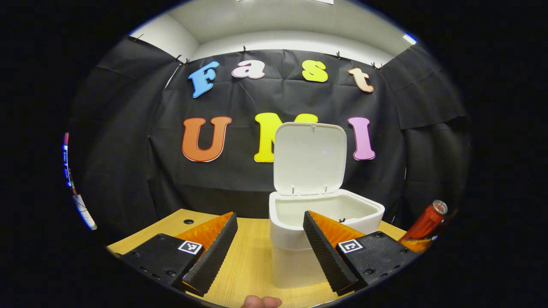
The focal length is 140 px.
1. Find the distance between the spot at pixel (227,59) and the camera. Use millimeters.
Around 687 millimetres.
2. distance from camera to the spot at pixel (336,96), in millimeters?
I'd estimate 721 millimetres.
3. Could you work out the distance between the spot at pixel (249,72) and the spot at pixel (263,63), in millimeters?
Around 130 millimetres, point to point.
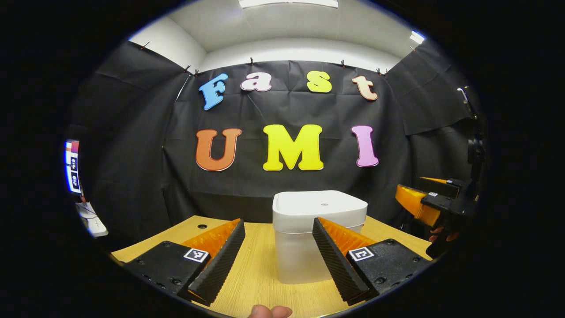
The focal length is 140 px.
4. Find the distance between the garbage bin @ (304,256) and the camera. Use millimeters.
Around 217 millimetres.
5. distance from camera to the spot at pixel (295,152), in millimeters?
I'd estimate 774 millimetres.
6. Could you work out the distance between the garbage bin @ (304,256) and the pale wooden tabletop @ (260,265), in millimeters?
Around 234 millimetres, point to point.
